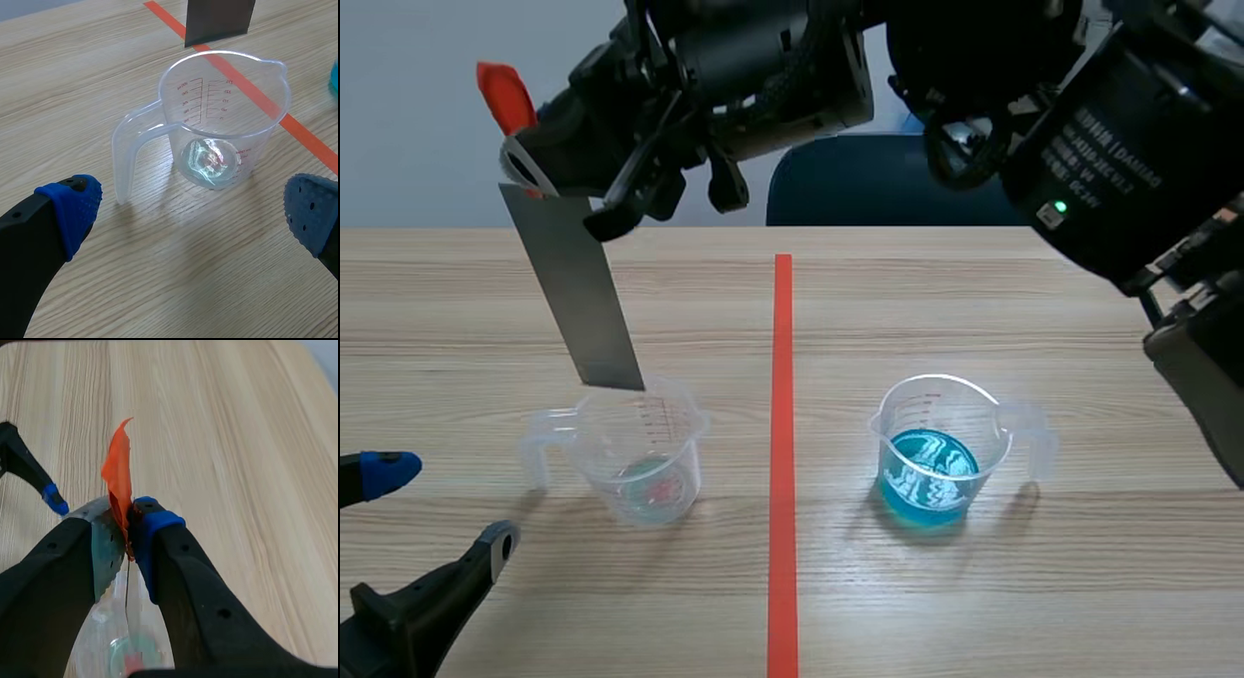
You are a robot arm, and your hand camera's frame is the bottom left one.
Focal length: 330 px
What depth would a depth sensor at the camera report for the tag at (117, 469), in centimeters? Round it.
Around 11 cm.
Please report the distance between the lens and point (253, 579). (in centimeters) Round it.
40 cm from the camera.
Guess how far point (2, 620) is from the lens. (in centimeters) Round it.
6 cm or so.
